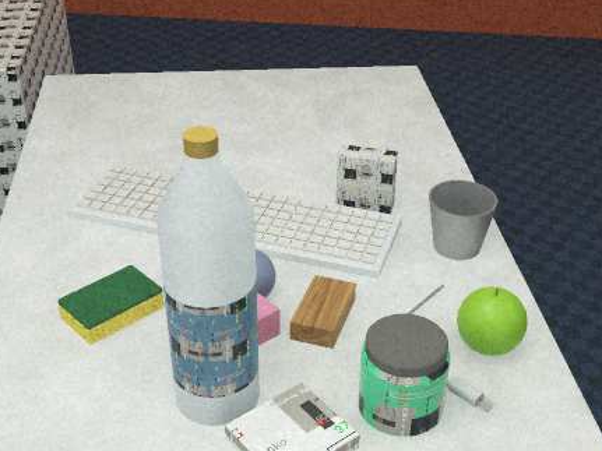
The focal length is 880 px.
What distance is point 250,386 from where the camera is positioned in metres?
0.901

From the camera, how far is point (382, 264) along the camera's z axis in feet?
3.643

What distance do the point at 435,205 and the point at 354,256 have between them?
0.120 meters

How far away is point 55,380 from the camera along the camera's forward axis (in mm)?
960

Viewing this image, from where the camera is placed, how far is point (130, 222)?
1186 millimetres

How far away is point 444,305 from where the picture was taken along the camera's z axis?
3.490ft

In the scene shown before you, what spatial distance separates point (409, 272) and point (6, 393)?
1.609 ft

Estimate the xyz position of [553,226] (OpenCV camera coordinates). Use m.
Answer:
(0.695, 0.004, 2.393)

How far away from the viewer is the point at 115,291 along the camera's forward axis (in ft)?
3.409

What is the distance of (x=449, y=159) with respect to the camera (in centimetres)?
135.4

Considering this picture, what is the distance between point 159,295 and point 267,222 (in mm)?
199

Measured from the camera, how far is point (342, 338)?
101.4 centimetres

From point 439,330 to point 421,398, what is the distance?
2.81 inches

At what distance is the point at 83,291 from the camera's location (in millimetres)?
1039

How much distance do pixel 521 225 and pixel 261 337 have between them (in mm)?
1548

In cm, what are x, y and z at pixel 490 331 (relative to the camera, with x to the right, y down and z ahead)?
(20.6, 11.5, 94.6)

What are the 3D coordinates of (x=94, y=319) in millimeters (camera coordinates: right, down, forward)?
(-228, 104, 998)
